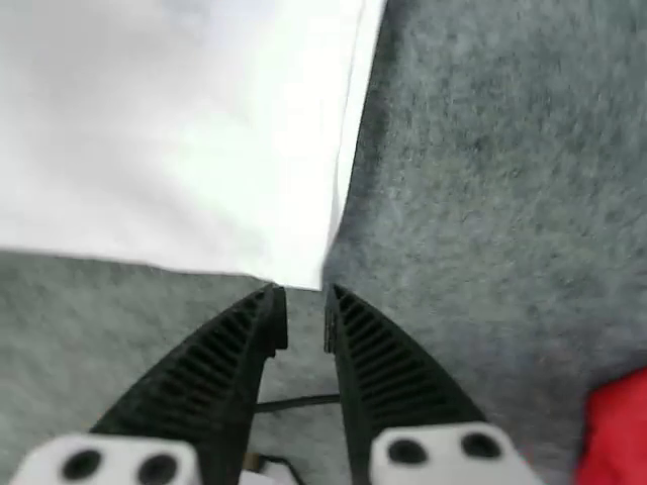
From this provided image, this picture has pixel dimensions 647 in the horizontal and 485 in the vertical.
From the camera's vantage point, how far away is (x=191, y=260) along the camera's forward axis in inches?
8.23

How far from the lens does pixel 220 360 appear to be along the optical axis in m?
0.099

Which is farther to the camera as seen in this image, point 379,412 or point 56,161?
point 56,161

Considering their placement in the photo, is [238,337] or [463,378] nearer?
[238,337]

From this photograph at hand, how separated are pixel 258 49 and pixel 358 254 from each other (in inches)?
3.76

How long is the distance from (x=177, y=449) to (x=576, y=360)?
0.209m

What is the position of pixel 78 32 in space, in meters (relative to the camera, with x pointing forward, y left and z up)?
(0.182, 0.094, 0.080)

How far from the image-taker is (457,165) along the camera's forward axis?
0.642 ft

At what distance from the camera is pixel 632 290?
210mm

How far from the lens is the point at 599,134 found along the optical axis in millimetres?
191

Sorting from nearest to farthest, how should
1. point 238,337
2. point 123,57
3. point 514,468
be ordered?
point 514,468, point 238,337, point 123,57

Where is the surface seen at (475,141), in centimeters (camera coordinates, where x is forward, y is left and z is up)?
(19.3, -6.6, 3.9)

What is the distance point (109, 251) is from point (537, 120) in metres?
0.193

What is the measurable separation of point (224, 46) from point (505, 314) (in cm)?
17.0

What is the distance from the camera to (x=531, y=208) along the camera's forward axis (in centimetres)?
20.0

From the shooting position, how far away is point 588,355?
220 millimetres

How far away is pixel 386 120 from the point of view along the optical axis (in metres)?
0.191
